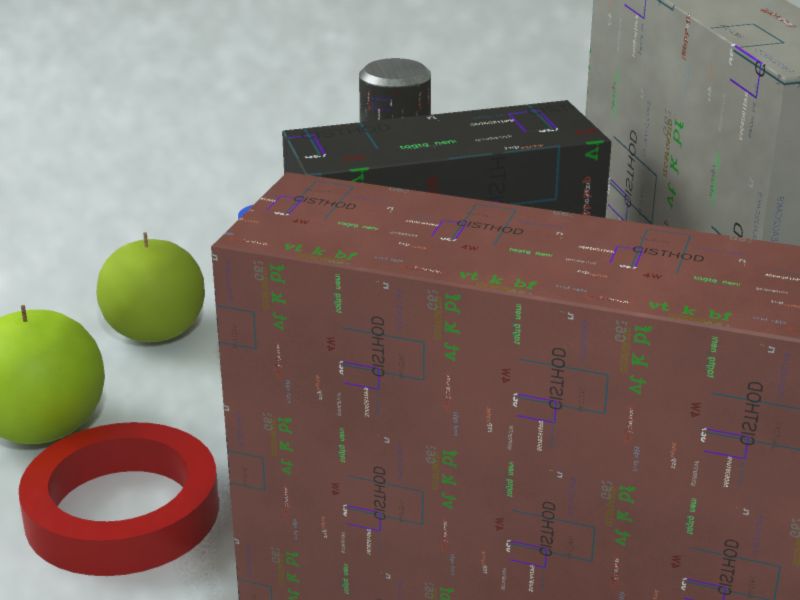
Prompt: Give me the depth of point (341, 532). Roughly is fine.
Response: 460 millimetres

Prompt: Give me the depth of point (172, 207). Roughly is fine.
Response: 1105 millimetres

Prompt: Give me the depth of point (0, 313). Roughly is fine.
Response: 955 millimetres

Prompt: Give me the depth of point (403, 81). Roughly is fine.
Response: 980 millimetres

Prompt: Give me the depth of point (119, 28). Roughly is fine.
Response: 1502 millimetres

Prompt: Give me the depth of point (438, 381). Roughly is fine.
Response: 417 millimetres

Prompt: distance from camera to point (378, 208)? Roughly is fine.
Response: 443 millimetres

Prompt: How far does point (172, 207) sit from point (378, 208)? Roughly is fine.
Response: 686 millimetres

